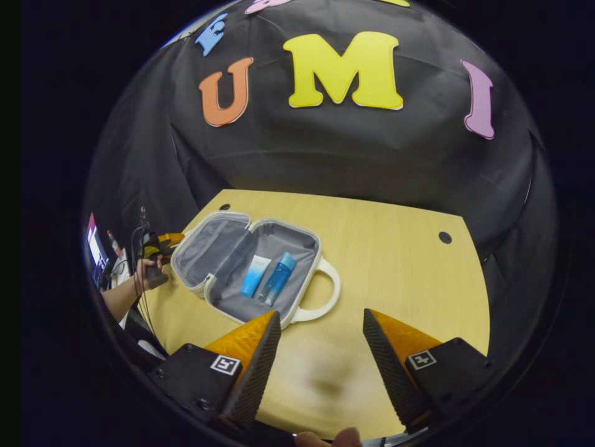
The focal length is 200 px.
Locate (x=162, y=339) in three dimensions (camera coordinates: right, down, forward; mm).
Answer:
(-366, 322, 355)

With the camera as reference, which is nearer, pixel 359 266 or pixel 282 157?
pixel 359 266

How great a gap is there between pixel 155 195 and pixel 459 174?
4.170 ft

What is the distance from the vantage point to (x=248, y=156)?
28.46 inches

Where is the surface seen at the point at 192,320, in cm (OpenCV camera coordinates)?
(-27.2, 26.3, 40.7)

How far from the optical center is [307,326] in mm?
379

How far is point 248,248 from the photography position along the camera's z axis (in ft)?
1.678

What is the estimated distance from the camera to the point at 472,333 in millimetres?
267

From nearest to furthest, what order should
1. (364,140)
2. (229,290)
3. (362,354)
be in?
(362,354)
(229,290)
(364,140)

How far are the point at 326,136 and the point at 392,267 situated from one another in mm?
507

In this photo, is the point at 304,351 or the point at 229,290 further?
the point at 229,290

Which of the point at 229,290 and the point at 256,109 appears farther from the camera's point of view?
the point at 256,109

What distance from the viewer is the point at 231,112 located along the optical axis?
1.999ft

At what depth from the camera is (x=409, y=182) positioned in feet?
2.110

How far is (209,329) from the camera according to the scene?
387 mm

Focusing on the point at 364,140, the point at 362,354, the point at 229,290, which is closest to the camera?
the point at 362,354

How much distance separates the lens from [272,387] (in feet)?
0.880

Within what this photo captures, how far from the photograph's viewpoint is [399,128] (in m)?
0.526

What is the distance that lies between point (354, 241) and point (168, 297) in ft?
1.871

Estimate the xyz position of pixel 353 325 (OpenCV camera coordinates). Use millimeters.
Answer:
(115, 240, 365)

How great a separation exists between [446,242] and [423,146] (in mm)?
359

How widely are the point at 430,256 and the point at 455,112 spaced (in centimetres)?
52.7

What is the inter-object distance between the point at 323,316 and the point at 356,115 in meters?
0.653
